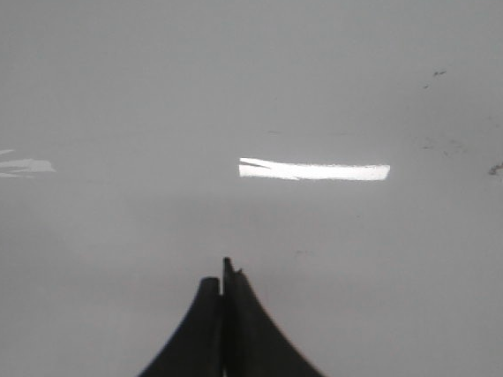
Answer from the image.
Prompt: pointing at the whiteboard at (116, 77): required horizontal and vertical move
In cm, please. Format: JSON Use signs: + is right and up.
Response: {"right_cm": -9.2, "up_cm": 3.0}

Prompt: In the direction the fingers point, how far is the whiteboard at (116, 77) ahead of the jaws in cm? Format: JSON
Response: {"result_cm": 28.5}

